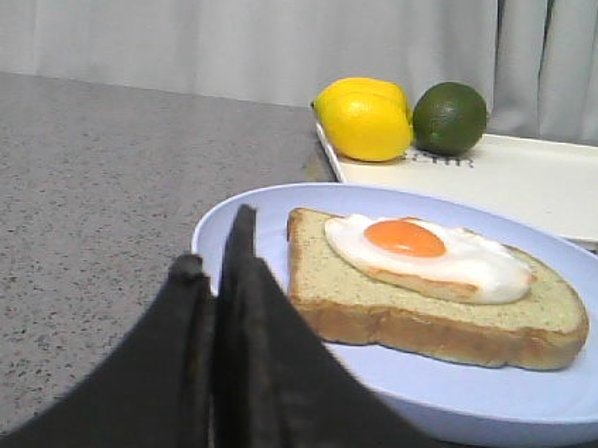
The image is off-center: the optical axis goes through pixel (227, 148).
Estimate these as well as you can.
Where would the thick bread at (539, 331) be in the camera's coordinate system (x right, y down, z forward)? Give x, y, z in inches.
[5.4, 3.2, 12.0]
Can you work out the 3D position of the yellow lemon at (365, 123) relative to the camera? Please use x right, y down, z forward and give the numbers in inches.
[4.5, -0.8, 22.7]
